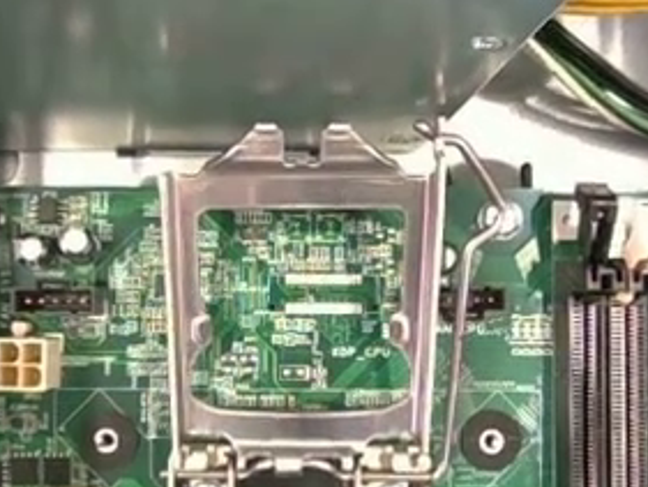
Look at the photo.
Query: How far away does the surface at (1, 158) sit from the point where this was shot (millimeters)? Answer in a sentence.
Result: Seen from the camera, the surface at (1, 158) lies at a depth of 185mm.
Query: Find the real distance, not the image one, between the surface at (540, 271) and the surface at (351, 476). Answer in millimeters. Answer in a sentence.
Result: From the surface at (540, 271) to the surface at (351, 476) it is 55mm.
Query: Report the point-to-point distance between the surface at (1, 158) and the surface at (598, 294). Answer in millimeters. Answer in a sentence.
Result: The estimated distance from the surface at (598, 294) to the surface at (1, 158) is 122mm.
Query: Estimate how far from the lens the surface at (573, 190) is. Answer in millimeters. Answer in a sentence.
Result: The range from the camera to the surface at (573, 190) is 176mm.
Query: Along the viewing direction, how far away is the surface at (598, 294) (millimeters)? Answer in a sentence.
Result: From the lens, the surface at (598, 294) is about 176mm away.
